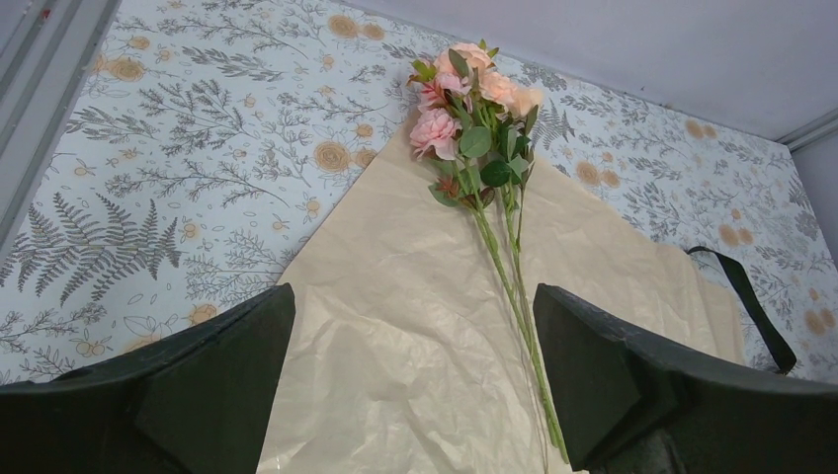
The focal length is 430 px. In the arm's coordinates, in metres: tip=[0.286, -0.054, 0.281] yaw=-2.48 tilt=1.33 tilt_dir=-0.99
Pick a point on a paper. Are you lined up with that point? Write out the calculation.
Paper: pixel (402, 399)
Going straight down, the gripper lands at: (319, 382)
Offset right in the image ≈ 0.076 m
Offset up in the image ≈ -0.012 m
Image right, in the arm's axes = (cos(yaw), sin(yaw)) = (cos(-2.48), sin(-2.48)) = (-0.789, -0.614)
Image up, in the arm's axes = (-sin(yaw), cos(yaw)) = (0.614, -0.789)
Move = offset right × image right + offset up × image up = 0.076 × (-0.789, -0.614) + (-0.012) × (0.614, -0.789) = (-0.067, -0.037) m
Goal = tip + move = (0.286, -0.054) + (-0.067, -0.037) = (0.219, -0.091) m
Distance to move = √((-0.067)² + (-0.037)²) = 0.077 m
Lined up (within 0.02 m)? 0.077 ≥ 0.02, so no
